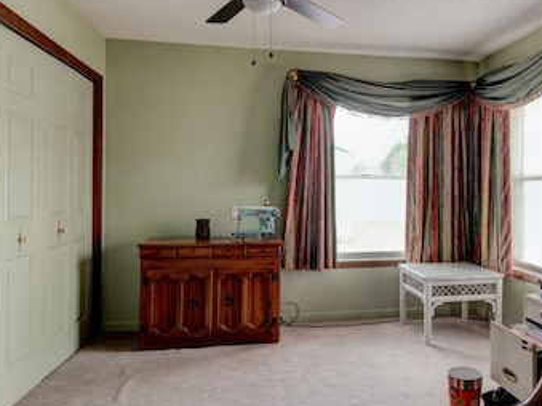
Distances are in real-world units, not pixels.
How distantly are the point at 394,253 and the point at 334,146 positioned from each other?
1.17 m

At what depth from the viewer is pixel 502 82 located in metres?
3.77

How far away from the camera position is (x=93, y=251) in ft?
14.1

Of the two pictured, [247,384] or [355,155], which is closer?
[247,384]

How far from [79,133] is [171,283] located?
1.31 metres

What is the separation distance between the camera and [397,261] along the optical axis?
4522 millimetres

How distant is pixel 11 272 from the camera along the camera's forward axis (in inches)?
119

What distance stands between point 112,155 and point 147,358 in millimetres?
1721

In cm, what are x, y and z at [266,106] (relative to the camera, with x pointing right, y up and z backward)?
(-2, 87, -448)

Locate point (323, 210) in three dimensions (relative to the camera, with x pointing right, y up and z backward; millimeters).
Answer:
(492, -63, -4402)

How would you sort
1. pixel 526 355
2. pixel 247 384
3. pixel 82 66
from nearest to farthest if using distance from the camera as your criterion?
pixel 526 355 < pixel 247 384 < pixel 82 66

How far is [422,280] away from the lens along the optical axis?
12.2 ft

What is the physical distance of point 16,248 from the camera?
3.06 meters

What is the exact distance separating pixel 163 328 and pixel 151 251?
59 centimetres

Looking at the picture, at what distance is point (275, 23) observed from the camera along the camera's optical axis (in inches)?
147

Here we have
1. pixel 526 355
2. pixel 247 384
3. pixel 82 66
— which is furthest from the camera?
pixel 82 66

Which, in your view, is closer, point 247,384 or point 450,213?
point 247,384

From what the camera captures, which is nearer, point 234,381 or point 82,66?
point 234,381

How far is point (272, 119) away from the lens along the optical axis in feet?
14.7

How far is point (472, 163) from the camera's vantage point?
4.30 meters

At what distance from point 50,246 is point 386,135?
9.32 ft

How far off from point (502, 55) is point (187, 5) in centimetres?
261

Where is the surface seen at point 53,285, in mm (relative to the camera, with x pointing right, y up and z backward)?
(-1392, -538, -3585)
